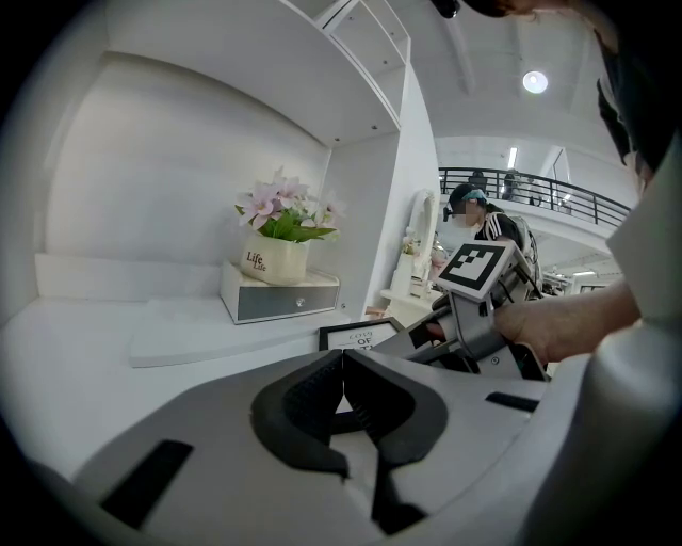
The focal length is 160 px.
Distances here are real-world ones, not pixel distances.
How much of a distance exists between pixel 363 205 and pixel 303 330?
313 mm

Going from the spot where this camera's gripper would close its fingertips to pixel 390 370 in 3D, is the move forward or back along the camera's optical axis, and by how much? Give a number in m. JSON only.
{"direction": "back", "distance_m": 0.036}

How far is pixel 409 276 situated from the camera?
91.9 cm

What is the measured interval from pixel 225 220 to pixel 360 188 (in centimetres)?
33.5

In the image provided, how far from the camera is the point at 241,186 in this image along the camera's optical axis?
314mm

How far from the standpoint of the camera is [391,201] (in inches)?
13.65

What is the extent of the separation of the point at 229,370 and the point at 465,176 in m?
5.182

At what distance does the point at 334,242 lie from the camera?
1.419 ft

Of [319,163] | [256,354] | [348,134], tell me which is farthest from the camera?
[319,163]

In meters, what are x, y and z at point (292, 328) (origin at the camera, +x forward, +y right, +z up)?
(0.275, -0.087, -0.103)

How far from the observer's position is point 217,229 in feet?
0.988

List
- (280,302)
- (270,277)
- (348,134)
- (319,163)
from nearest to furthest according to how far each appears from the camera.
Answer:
(270,277)
(280,302)
(348,134)
(319,163)

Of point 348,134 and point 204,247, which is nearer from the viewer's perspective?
point 204,247

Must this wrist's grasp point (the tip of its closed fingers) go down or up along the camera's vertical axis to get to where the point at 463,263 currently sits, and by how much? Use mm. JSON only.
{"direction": "up", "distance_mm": 61}

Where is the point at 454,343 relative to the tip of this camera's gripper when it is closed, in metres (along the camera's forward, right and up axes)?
(0.013, 0.096, -0.013)

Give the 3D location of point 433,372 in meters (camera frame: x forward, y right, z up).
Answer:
(0.067, 0.046, -0.051)

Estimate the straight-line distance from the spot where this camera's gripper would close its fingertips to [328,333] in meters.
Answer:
0.190

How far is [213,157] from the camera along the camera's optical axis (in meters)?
0.249

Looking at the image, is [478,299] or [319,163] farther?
[319,163]

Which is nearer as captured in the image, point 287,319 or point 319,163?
point 287,319

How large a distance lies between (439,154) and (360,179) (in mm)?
5327

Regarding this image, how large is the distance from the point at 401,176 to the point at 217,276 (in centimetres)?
106.4

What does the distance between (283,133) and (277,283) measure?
1.321ft

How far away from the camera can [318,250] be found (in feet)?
1.546

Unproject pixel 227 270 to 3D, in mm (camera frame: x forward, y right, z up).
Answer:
(271, -217, 3)

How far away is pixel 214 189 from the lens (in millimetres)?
274

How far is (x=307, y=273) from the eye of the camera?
42.4 cm
